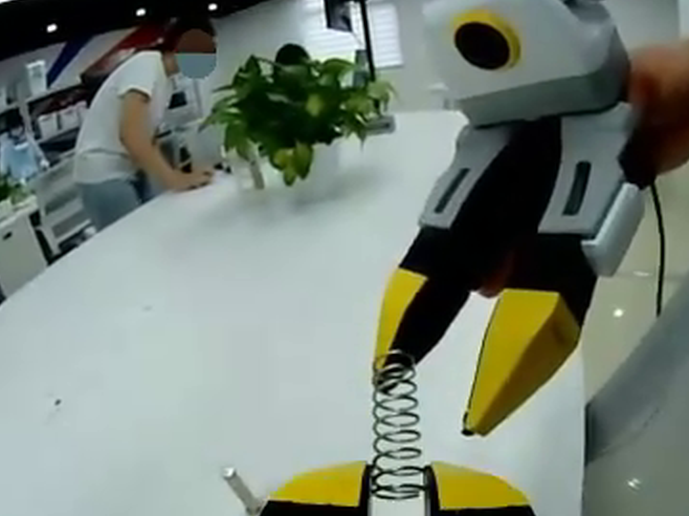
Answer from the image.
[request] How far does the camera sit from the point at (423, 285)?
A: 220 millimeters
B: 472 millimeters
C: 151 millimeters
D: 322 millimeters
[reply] C
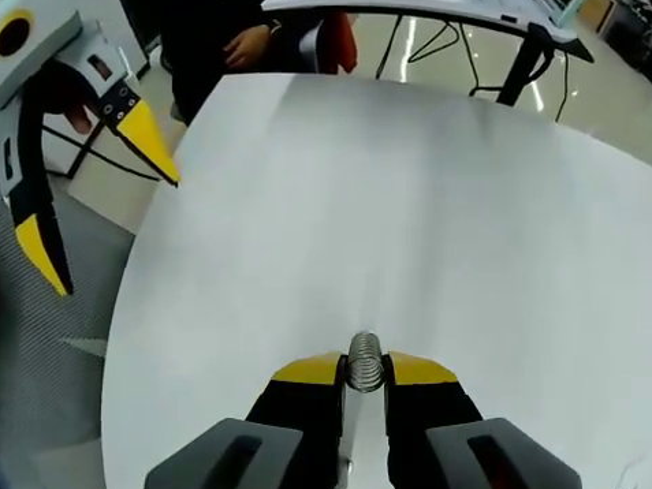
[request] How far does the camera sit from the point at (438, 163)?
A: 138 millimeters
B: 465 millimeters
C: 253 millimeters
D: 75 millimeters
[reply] C
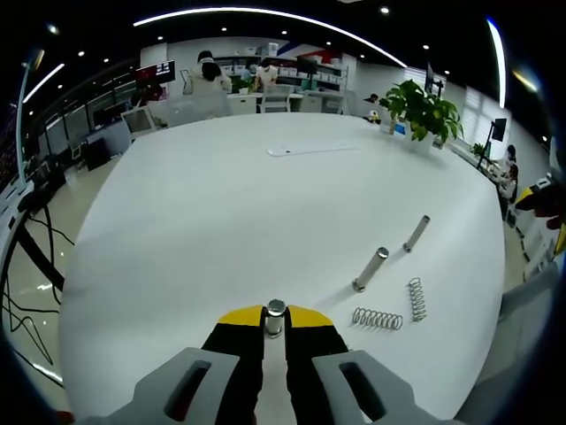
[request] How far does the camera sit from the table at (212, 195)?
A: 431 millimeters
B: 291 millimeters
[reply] B
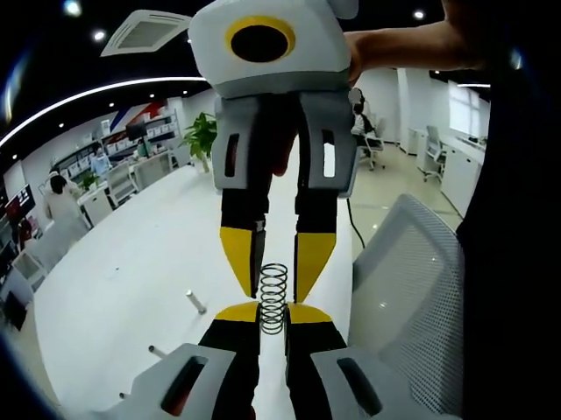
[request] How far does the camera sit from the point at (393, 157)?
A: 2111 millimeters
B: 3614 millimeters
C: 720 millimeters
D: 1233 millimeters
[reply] B
